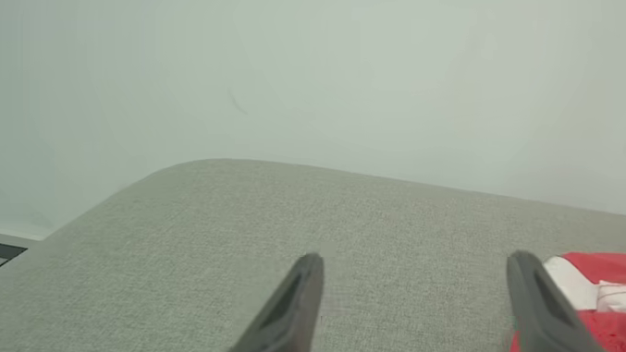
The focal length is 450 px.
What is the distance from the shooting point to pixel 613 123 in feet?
1.771

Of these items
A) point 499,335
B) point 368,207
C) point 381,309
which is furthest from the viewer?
point 368,207

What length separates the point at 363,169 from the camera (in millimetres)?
661

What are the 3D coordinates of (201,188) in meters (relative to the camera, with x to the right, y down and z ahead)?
(-0.104, 0.013, 0.462)

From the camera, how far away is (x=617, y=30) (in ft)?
1.681

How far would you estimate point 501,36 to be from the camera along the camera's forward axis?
555mm

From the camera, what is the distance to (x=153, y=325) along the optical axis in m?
0.271

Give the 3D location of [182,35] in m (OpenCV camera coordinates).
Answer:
(-0.168, -0.185, 0.681)

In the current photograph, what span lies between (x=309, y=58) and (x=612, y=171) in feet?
1.457

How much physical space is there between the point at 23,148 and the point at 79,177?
9.6cm

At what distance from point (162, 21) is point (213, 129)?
151 mm

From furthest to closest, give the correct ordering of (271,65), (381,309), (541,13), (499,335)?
(271,65), (541,13), (381,309), (499,335)

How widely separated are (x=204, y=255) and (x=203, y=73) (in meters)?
0.407

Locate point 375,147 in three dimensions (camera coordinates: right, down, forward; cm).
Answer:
(9.1, -4.1, 64.6)

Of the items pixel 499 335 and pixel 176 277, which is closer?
pixel 499 335

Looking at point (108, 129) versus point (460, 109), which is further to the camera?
point (108, 129)

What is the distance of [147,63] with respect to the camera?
27.85 inches

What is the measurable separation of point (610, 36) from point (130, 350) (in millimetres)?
600

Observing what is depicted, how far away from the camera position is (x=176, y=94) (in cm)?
71.1

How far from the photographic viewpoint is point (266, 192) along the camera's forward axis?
1.444ft

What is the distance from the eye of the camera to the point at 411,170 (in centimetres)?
64.0

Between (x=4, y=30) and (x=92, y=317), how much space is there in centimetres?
63.1
